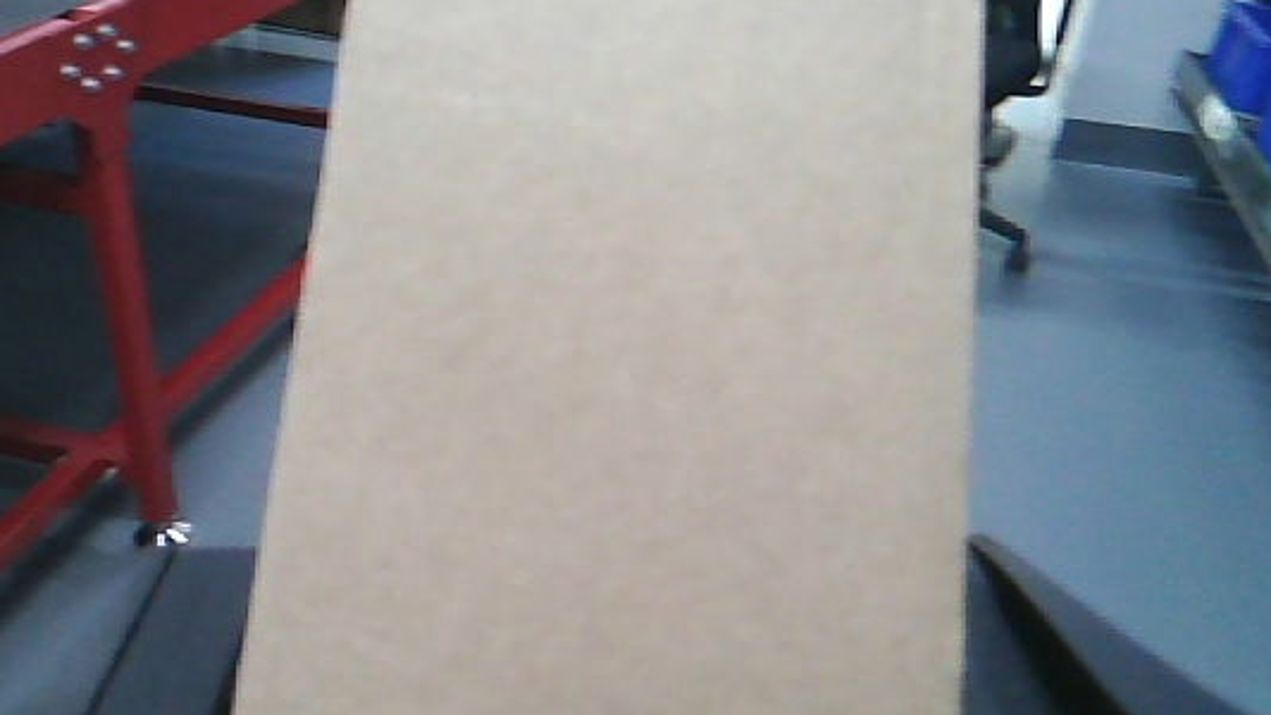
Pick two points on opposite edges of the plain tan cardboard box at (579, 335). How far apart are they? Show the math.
True size ≈ 4.7 cm
Edge pixels: (299, 327), (971, 347)
Apparent size = √((971 − 299)² + (347 − 327)²) = 672 px
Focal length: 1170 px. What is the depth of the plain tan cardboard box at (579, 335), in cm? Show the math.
Distance = focal length × true size / apparent size = 1170 × 4.7 / 672 = 8.2 cm
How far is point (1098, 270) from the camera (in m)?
2.51
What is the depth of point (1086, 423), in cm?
201.8
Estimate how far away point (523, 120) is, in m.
0.09
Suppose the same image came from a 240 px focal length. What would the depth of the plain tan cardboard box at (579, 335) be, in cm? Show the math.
Distance = focal length × true size / apparent size = 240 × 4.7 / 672 = 1.7 cm
